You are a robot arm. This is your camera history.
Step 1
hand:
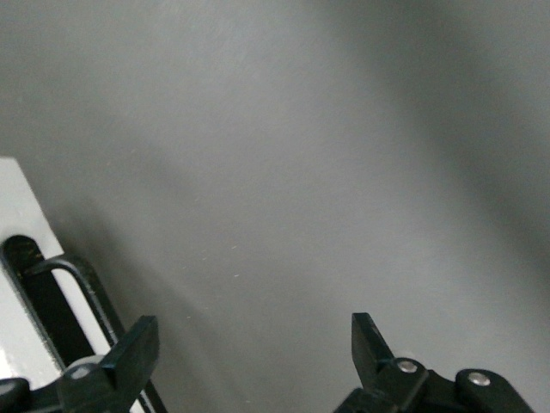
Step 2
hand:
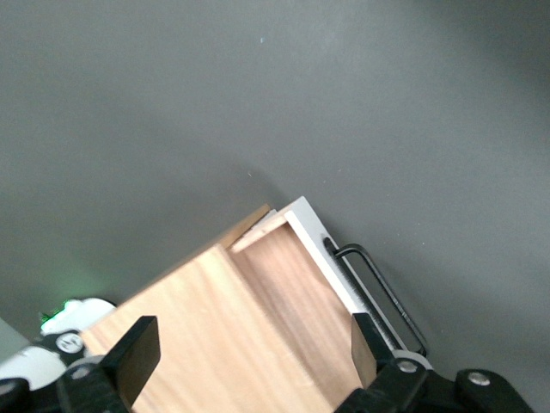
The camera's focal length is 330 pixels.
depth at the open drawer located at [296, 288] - 16.7 in
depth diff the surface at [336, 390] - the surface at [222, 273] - 2.5 in
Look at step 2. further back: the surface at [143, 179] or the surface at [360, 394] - the surface at [143, 179]
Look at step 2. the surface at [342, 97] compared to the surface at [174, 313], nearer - the surface at [174, 313]
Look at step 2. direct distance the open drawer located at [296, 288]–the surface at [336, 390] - 5.5 in
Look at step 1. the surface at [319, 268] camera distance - 14.4 in
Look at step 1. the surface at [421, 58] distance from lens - 13.4 in
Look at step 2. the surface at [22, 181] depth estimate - 26.2 in
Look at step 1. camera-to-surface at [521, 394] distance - 15.7 in
